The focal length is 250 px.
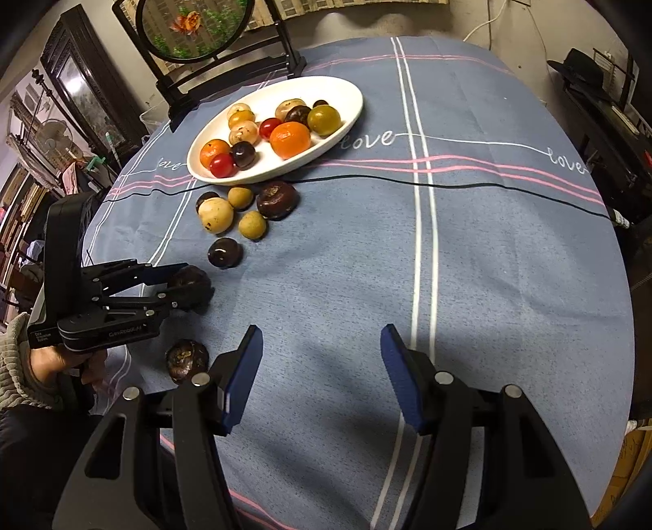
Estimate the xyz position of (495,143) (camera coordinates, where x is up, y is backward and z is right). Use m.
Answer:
(0.132, -0.199, 0.185)

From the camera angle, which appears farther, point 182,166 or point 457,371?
point 182,166

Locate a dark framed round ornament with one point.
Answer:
(195, 29)

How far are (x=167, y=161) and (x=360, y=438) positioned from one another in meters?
0.521

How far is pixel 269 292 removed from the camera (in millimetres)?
201

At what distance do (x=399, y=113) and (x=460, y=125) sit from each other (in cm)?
7.9

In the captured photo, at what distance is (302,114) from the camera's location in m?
0.260

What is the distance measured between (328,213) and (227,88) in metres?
0.580

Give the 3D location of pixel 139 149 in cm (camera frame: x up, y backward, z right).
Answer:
(77.3, -118.9, -121.6)

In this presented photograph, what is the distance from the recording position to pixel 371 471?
122 millimetres

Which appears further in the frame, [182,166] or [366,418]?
[182,166]

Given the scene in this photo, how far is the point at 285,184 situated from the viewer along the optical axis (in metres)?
0.237

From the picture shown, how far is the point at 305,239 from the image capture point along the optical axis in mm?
219

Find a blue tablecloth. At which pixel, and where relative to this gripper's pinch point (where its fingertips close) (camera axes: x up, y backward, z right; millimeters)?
(489,265), offset (37, -28, 122)

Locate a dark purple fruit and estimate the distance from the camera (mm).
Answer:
(194,281), 209 mm

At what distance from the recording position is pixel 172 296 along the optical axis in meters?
0.179

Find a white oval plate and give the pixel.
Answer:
(346, 118)

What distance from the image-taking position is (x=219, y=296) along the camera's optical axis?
0.712 ft

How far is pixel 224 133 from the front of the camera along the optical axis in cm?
34.8

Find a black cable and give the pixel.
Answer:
(448,187)

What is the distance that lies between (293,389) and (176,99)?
0.721 m

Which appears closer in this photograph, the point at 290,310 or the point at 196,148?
the point at 290,310
